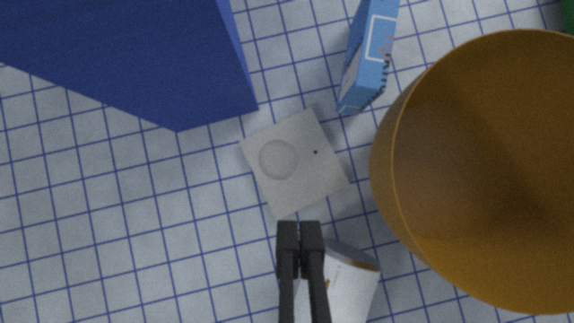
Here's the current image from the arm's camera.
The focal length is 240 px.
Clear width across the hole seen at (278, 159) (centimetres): 4.5
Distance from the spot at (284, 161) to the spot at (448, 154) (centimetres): 18.3
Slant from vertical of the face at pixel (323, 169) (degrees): 90
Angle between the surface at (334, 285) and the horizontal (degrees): 21
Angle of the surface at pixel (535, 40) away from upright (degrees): 1
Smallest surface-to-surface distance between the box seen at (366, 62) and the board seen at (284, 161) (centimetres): 2.3
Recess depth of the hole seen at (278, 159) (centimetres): 0.4
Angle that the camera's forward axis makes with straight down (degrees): 4
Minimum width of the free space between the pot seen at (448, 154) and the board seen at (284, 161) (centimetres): 2.1
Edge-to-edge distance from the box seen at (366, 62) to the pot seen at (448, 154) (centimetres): 1.2
